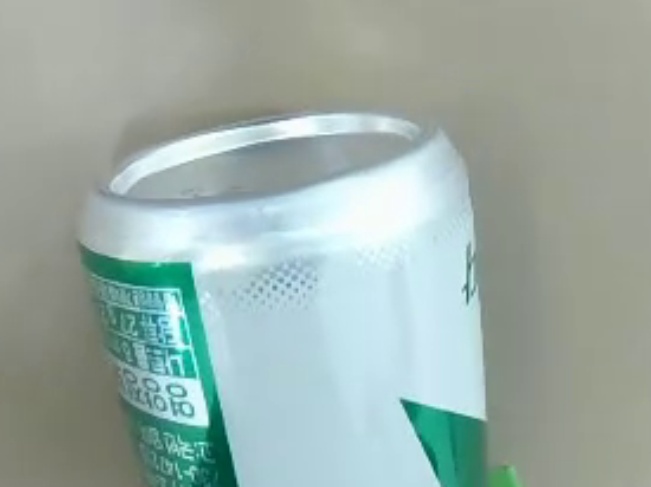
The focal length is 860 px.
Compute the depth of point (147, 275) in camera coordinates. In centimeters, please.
9.5 cm
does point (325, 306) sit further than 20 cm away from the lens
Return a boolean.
false
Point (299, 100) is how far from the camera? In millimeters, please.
131 mm
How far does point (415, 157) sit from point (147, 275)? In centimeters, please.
3.3 cm
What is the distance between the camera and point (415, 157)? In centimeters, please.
9.8 cm
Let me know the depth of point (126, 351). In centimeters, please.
10.1 cm
